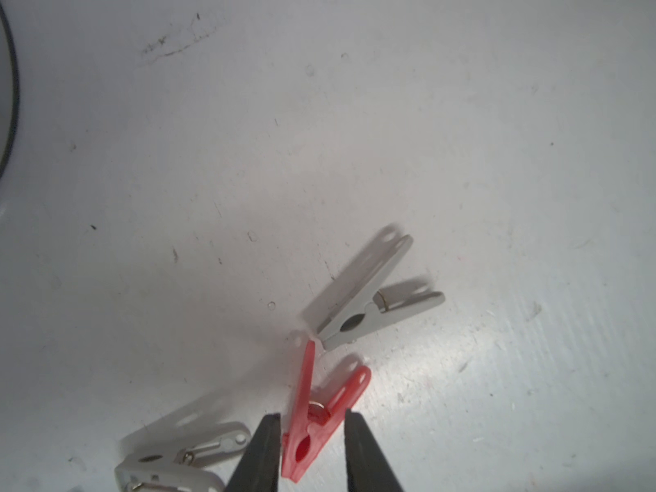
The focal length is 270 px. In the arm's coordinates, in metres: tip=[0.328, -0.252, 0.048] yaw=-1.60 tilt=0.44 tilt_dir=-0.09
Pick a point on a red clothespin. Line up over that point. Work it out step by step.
Red clothespin: pixel (315, 421)
Where the gripper would land: (289, 370)
Error right in the image ≈ 0.011 m
Error up in the image ≈ -0.021 m
Image right, in the arm's axes = (cos(yaw), sin(yaw)) = (cos(-1.60), sin(-1.60)) = (-0.029, -1.000)
Image up, in the arm's axes = (-sin(yaw), cos(yaw)) = (1.000, -0.029)
Move = error right × image right + error up × image up = 0.011 × (-0.029, -1.000) + (-0.021) × (1.000, -0.029) = (-0.021, -0.010) m
Target = tip + move = (0.328, -0.252) + (-0.021, -0.010) = (0.307, -0.262) m
Length of the move = √((-0.021)² + (-0.010)²) = 0.023 m
Lined up before moving (within 0.02 m)? 0.023 ≥ 0.02, so no
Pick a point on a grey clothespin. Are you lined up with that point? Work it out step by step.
Grey clothespin: pixel (370, 307)
Where the gripper would land: (289, 370)
Error right in the image ≈ 0.038 m
Error up in the image ≈ 0.027 m
Image right, in the arm's axes = (cos(yaw), sin(yaw)) = (cos(-1.60), sin(-1.60)) = (-0.029, -1.000)
Image up, in the arm's axes = (-sin(yaw), cos(yaw)) = (1.000, -0.029)
Move = error right × image right + error up × image up = 0.038 × (-0.029, -1.000) + 0.027 × (1.000, -0.029) = (0.026, -0.039) m
Target = tip + move = (0.328, -0.252) + (0.026, -0.039) = (0.354, -0.291) m
Length of the move = √(0.026² + (-0.039)²) = 0.047 m
Lined up (within 0.02 m)? 0.047 ≥ 0.02, so no
